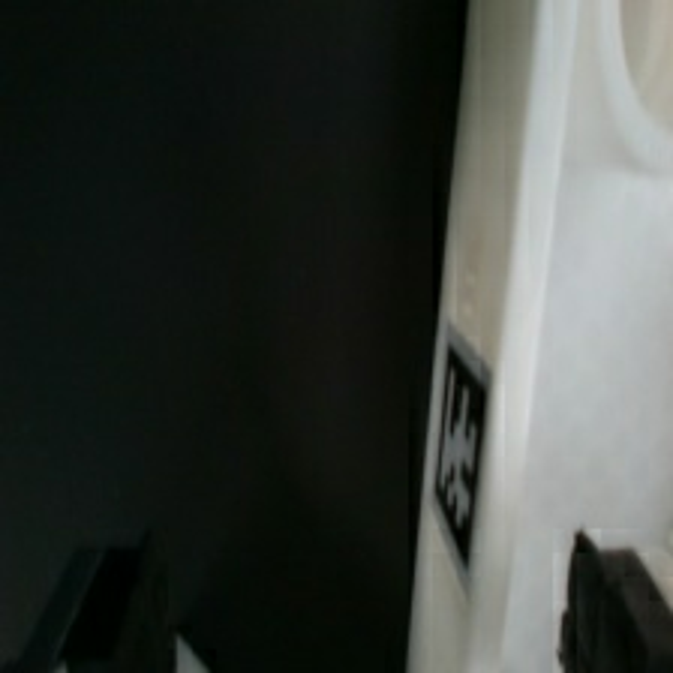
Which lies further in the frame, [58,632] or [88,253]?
[88,253]

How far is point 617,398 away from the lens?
0.371 ft

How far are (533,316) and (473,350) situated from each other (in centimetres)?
1.4

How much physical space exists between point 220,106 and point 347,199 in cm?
2.9

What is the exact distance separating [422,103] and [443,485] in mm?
47

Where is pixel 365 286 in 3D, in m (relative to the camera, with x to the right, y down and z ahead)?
(0.005, -0.006, 0.108)

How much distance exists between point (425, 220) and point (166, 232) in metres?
0.06

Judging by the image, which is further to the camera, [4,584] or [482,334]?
[4,584]

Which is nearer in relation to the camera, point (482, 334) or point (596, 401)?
point (482, 334)

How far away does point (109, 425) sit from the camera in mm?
107

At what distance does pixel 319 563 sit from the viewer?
0.12m

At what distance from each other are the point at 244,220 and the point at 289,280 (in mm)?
12

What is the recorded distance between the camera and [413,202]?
0.11 metres

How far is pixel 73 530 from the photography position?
4.31 inches

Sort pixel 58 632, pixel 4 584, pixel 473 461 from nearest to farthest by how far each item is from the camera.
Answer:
pixel 58 632
pixel 473 461
pixel 4 584

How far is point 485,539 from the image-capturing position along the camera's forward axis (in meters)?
0.08

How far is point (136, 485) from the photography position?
0.359 feet

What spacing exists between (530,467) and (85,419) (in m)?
0.10

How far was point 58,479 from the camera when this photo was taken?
108mm

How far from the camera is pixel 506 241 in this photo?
0.08 m

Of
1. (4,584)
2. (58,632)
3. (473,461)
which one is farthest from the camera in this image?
(4,584)

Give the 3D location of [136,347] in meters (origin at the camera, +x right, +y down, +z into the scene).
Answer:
(-0.045, 0.002, 0.106)

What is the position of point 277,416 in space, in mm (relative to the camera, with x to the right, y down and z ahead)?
(-15, 11, 110)
